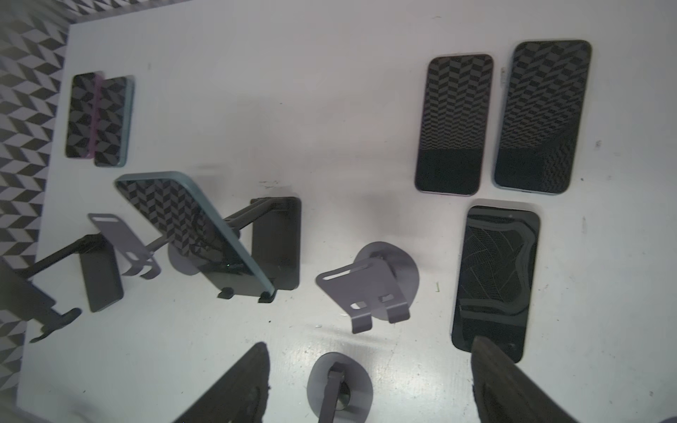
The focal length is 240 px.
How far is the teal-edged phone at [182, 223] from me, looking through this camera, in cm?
It's 19.1 centimetres away.

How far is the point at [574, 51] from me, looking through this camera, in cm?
It's 23.7 centimetres away.

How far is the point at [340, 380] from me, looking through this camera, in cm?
It's 27.6 centimetres away.

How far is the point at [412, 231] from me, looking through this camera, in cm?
It's 27.7 centimetres away.

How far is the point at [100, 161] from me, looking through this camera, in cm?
It's 41.4 centimetres away.

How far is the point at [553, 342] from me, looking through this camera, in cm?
It's 23.5 centimetres away.

